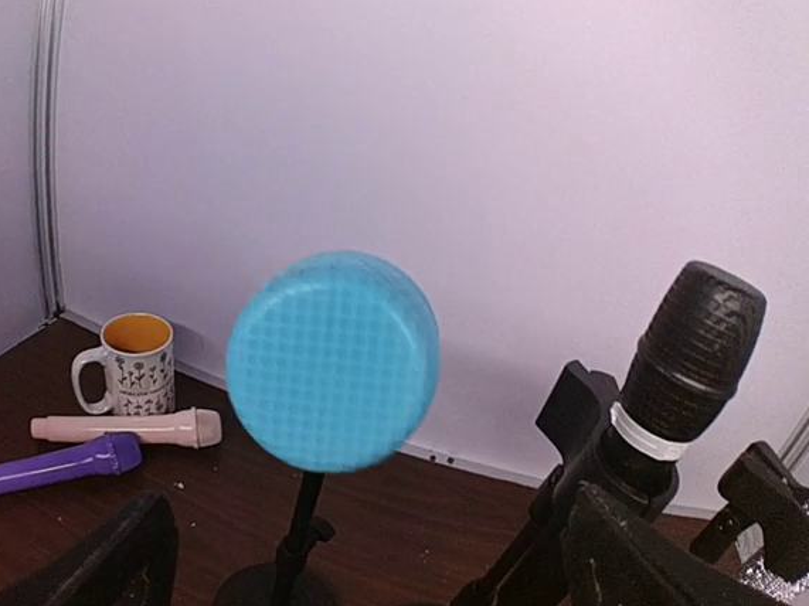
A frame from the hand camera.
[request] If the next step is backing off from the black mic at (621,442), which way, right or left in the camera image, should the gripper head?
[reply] left
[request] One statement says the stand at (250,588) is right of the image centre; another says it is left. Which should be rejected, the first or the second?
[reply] the first
